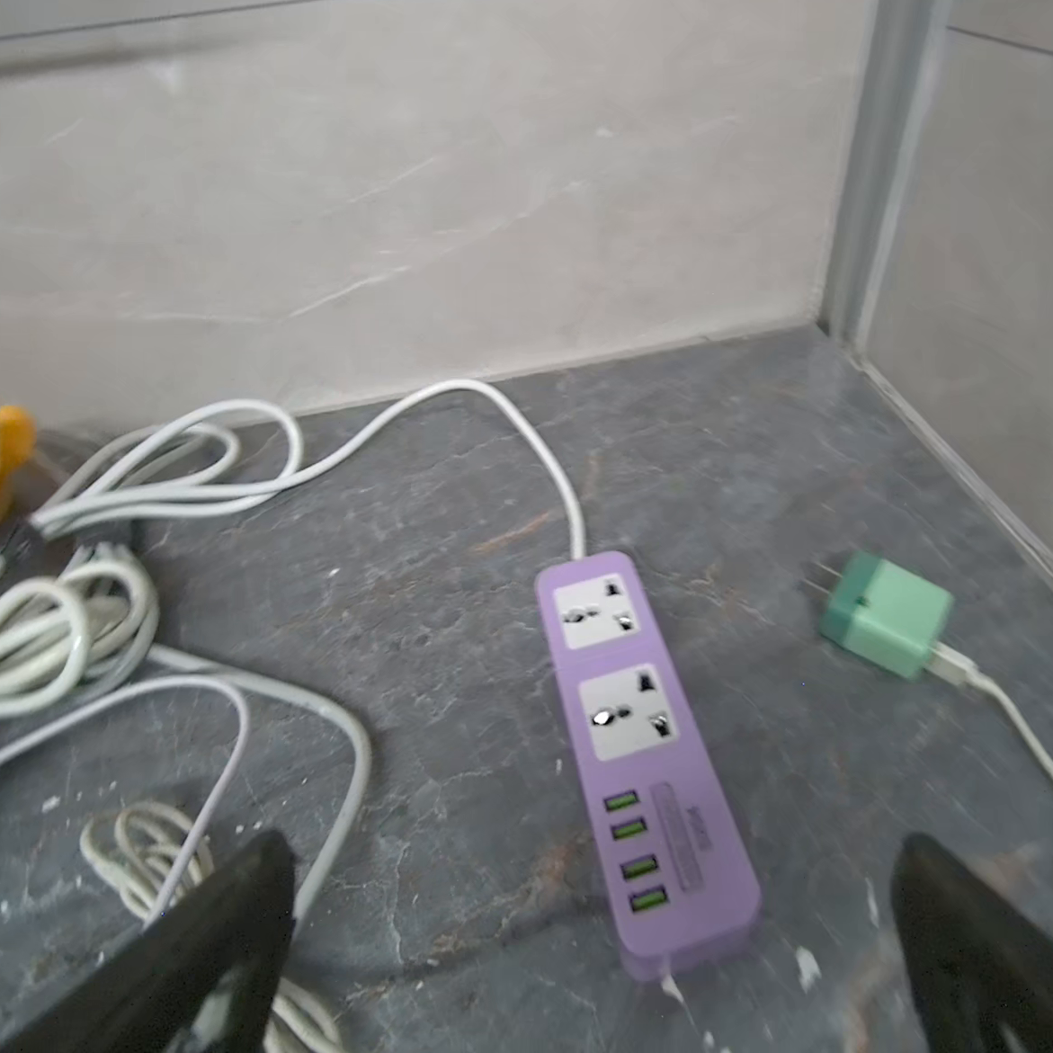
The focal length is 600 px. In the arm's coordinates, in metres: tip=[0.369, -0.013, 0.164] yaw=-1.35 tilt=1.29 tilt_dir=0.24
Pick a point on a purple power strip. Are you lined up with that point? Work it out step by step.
Purple power strip: at (673, 856)
Spot straight below the gripper: (637, 1046)
Gap right in the image ≈ 0.015 m
Gap up in the image ≈ 0.044 m
Image right, in the arm's axes = (cos(yaw), sin(yaw)) = (cos(-1.35), sin(-1.35)) = (0.219, -0.976)
Image up, in the arm's axes = (-sin(yaw), cos(yaw)) = (0.976, 0.219)
Move = gap right * image right + gap up * image up = 0.015 * (0.219, -0.976) + 0.044 * (0.976, 0.219) = (0.046, -0.005) m
Target = tip + move = (0.369, -0.013) + (0.046, -0.005) = (0.415, -0.018) m
Distance to move = sqrt(0.046^2 + (-0.005)^2) = 0.046 m
Lined up (within 0.02 m)? 0.046 >= 0.02, so no
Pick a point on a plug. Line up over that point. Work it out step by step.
Plug: at (888, 609)
Spot straight below the gripper: (637, 1046)
Gap right in the image ≈ 0.121 m
Gap up in the image ≈ 0.142 m
Image right, in the arm's axes = (cos(yaw), sin(yaw)) = (cos(-1.35), sin(-1.35)) = (0.219, -0.976)
Image up, in the arm's axes = (-sin(yaw), cos(yaw)) = (0.976, 0.219)
Move = gap right * image right + gap up * image up = 0.121 * (0.219, -0.976) + 0.142 * (0.976, 0.219) = (0.165, -0.087) m
Target = tip + move = (0.369, -0.013) + (0.165, -0.087) = (0.534, -0.100) m
Distance to move = sqrt(0.165^2 + (-0.087)^2) = 0.187 m
Lined up before moving (within 0.02 m)? 0.187 >= 0.02, so no
